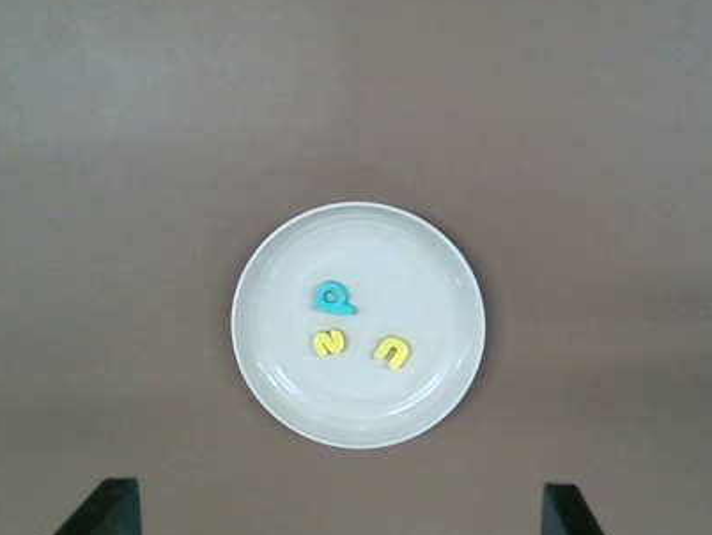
> Could you work out how far sideways the hand must move to line up with the beige plate @ (277, 374)?
[A] 7.9 cm to the right [B] 7.9 cm to the left
B
> What distance separates the beige plate @ (277, 374) from the camera?
[A] 32.7 cm [B] 55.7 cm [C] 19.1 cm
B
